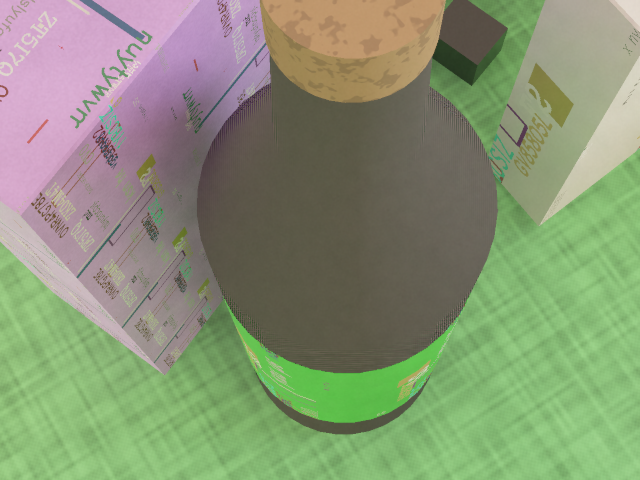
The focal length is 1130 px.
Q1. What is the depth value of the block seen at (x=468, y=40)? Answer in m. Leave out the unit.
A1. 0.477

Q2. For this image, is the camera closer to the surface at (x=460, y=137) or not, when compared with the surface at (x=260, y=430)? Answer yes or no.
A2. Yes

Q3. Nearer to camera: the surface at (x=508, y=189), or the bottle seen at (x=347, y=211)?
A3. bottle seen at (x=347, y=211)

